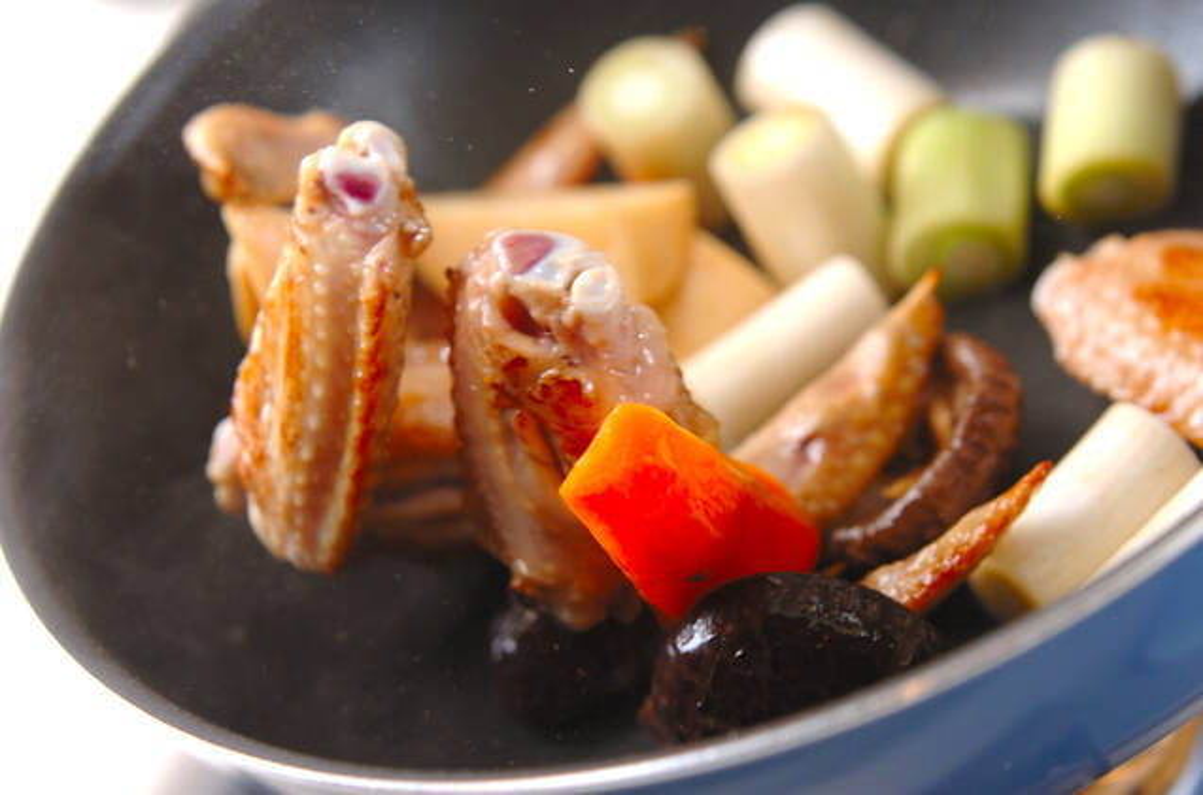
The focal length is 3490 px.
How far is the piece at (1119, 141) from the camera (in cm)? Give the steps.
Endpoints: (1107, 34), (1107, 222)
Actual size ≈ 3.1 cm
Size in pixels = 222 - 34 = 188 px
Depth = focal length · actual size / size in pixels = 3490 · 3.1 / 188 = 57.5 cm
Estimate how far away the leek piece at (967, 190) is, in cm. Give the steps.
Endpoints: (955, 106), (955, 298)
Actual size ≈ 3.2 cm
Size in pixels = 298 - 106 = 192 px
Depth = focal length · actual size / size in pixels = 3490 · 3.2 / 192 = 58.2 cm
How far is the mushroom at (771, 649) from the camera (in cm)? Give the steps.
Endpoints: (641, 716), (927, 620)
Actual size ≈ 4.5 cm
Size in pixels = √((927 - 641)² + (716 - 620)²) = 302 px
Depth = focal length · actual size / size in pixels = 3490 · 4.5 / 302 = 52.0 cm
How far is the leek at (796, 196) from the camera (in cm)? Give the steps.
Endpoints: (779, 109), (877, 276)
Actual size ≈ 3.3 cm
Size in pixels = √((877 - 779)² + (276 - 109)²) = 194 px
Depth = focal length · actual size / size in pixels = 3490 · 3.3 / 194 = 59.4 cm
